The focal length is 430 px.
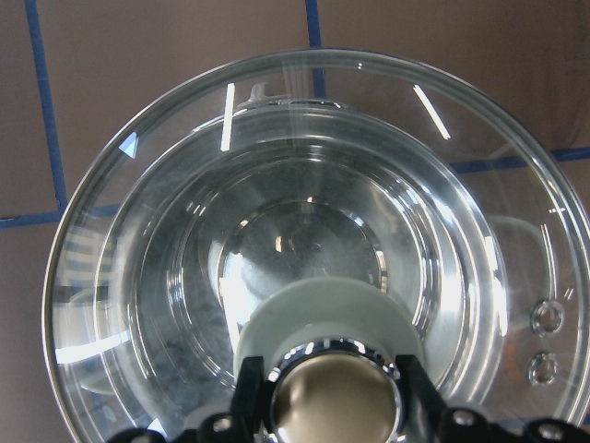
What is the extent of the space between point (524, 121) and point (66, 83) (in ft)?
1.294

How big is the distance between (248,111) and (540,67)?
0.271 metres

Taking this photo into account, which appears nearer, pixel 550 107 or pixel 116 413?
pixel 116 413

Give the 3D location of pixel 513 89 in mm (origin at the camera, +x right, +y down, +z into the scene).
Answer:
(179, -108, 356)

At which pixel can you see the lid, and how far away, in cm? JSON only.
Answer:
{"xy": [313, 230], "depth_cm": 29.6}

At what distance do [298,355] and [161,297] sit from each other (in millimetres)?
152

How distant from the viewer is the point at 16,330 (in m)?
0.396

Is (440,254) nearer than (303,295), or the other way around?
(303,295)

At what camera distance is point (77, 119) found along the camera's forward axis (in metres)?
0.374

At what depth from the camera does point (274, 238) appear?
29.7 centimetres

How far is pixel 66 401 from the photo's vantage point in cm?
20.4

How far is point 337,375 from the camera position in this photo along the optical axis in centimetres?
13.4

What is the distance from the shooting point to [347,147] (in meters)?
0.246

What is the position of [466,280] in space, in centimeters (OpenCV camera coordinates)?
(9.9, 3.7, 25.4)

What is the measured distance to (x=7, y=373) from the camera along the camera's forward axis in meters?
0.400

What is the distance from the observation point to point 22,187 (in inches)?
15.03

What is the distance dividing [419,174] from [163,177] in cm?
14.2

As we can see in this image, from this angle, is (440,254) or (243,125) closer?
(243,125)
